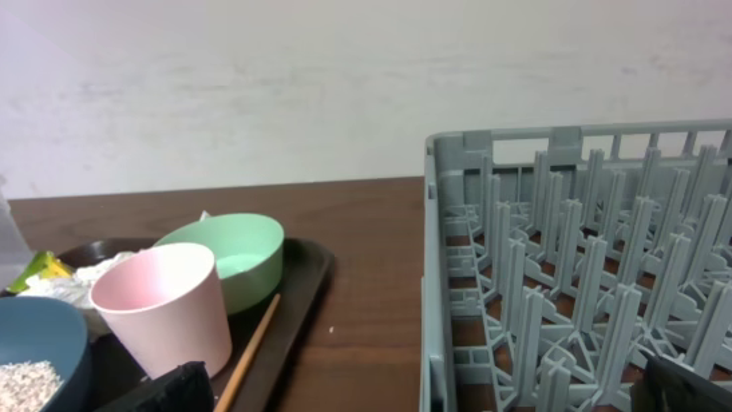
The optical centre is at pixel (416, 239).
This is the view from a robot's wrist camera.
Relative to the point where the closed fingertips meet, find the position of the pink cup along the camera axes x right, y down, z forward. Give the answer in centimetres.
(-18.6, -0.1, 21.8)
